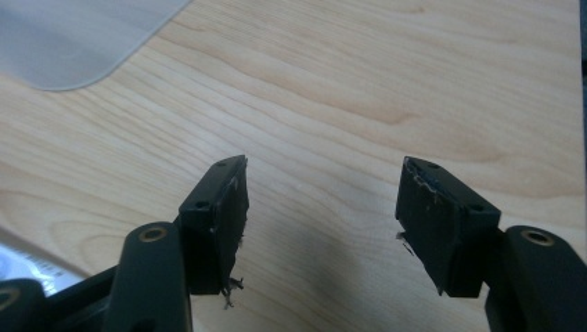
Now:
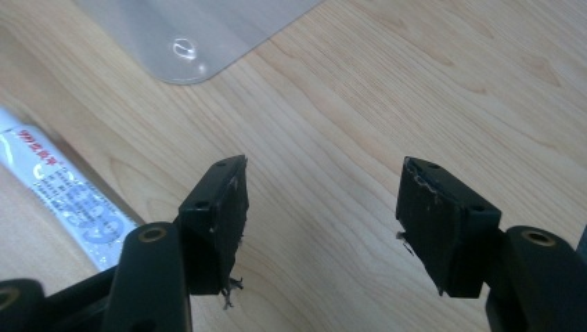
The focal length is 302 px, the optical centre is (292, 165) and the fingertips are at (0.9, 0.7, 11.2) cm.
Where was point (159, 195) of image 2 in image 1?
[68, 216]
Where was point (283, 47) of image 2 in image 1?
[188, 24]
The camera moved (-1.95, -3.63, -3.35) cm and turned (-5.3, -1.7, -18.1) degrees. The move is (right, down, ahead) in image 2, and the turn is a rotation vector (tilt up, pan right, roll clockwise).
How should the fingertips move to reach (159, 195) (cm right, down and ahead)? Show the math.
Same point in image 1: (68, 216)
Lens distortion: small
With the camera's turn undone = (68, 216) rotated by (5.3, 1.7, 18.1) degrees = (81, 118)
Parallax in x = 81 − 159 = -78 px
Pixels from centre = 81 − 292 = -211 px
Depth = (focal length × move right − pixels from centre × move ahead) / parallax = (302 × (-1.95) − (-211) × (-3.35)) / (-78) = (-588.9 − 706.85) / (-78) = -1295.75 / (-78) = 16.6 cm
Right of the camera = (x − centre x) × depth / focal length = (159 − 292) × 16.6 / 302 = -7.3 cm
Down from the camera = (y − centre y) × depth / focal length = (195 − 165) × 16.6 / 302 = 1.6 cm
From the fingertips = (right, down, depth) − fingertips = (-7.3, 1.6, 16.6) − (0.9, 0.7, 11.2) = (-8.2, 0.9, 5.4) cm
Would closing now pinch that exact spot? no
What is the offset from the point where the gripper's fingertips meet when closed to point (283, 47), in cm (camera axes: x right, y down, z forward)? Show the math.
Same point in image 1: (188, 24)
Lens distortion: small
With the camera's turn undone = (188, 24) rotated by (5.3, 1.7, 18.1) degrees = (248, -36)
Parallax in y = -36 − 47 = -83 px
Pixels from centre = -36 − 165 = -201 px
Depth = (focal length × move down − pixels from centre × move ahead) / parallax = (302 × (-3.63) − (-201) × (-3.35)) / (-83) = (-1096.26 − 673.35) / (-83) = -1769.61 / (-83) = 21.3 cm
Right of the camera = (x − centre x) × depth / focal length = (283 − 292) × 21.3 / 302 = -0.6 cm
Down from the camera = (y − centre y) × depth / focal length = (47 − 165) × 21.3 / 302 = -8.3 cm
From the fingertips = (right, down, depth) − fingertips = (-0.6, -8.3, 21.3) − (0.9, 0.7, 11.2) = (-1.5, -9.0, 10.1) cm
Would closing now pinch that exact spot? no
